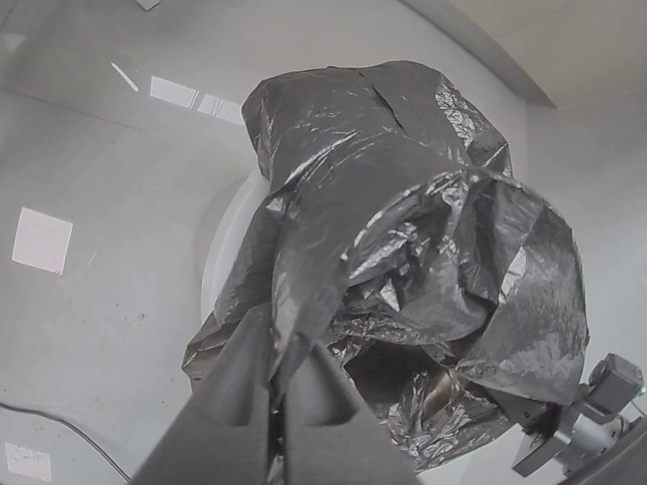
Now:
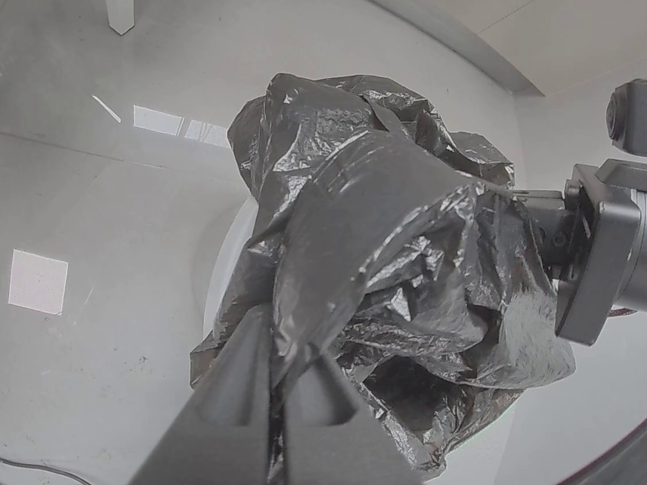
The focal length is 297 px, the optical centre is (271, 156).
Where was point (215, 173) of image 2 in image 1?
[225, 149]
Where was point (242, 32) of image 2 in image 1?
[262, 16]
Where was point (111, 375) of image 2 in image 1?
[110, 329]
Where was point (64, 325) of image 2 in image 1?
[70, 279]
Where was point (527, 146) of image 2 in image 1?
[534, 156]
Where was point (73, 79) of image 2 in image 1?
[98, 49]
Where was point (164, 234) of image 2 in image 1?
[172, 201]
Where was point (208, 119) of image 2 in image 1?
[222, 95]
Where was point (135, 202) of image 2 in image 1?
[148, 169]
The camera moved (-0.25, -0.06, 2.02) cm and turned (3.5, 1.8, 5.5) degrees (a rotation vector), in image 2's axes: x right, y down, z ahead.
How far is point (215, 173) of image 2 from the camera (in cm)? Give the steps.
In image 1: (225, 149)
Lens distortion: small
Without the rotation = (225, 149) rotated by (-3.5, -1.8, -5.5) degrees = (216, 172)
Parallax in x = 216 - 215 = 1 px, too small to triangulate
Depth by eye ≈ 37.8 cm
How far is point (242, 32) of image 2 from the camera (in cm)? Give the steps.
In image 1: (262, 16)
Lens distortion: too large to triangulate
Depth by eye ≈ 44.7 cm
